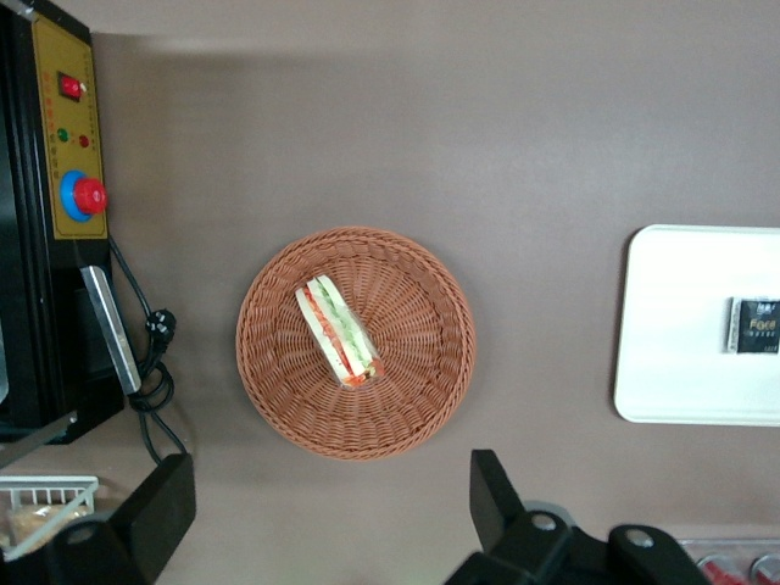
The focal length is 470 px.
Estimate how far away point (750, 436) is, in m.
0.651
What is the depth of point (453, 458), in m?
0.657
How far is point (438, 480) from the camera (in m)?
0.662
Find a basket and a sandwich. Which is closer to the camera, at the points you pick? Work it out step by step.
Basket: at (410, 304), depth ≈ 61.5 cm
Sandwich: at (347, 347), depth ≈ 52.3 cm
Depths: 52.3 < 61.5
Closer to the camera: sandwich
